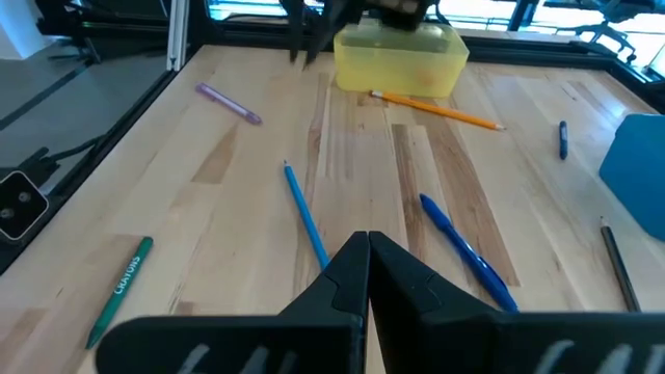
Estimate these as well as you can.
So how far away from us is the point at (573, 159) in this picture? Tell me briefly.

Looks like 397 millimetres.

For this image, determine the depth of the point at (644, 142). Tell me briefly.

319 millimetres or so.

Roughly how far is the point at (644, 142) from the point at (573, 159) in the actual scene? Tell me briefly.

Approximately 80 millimetres.

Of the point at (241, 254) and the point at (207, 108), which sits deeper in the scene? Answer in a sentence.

It would be the point at (207, 108).

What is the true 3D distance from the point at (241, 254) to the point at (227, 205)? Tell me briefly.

Just about 60 millimetres.

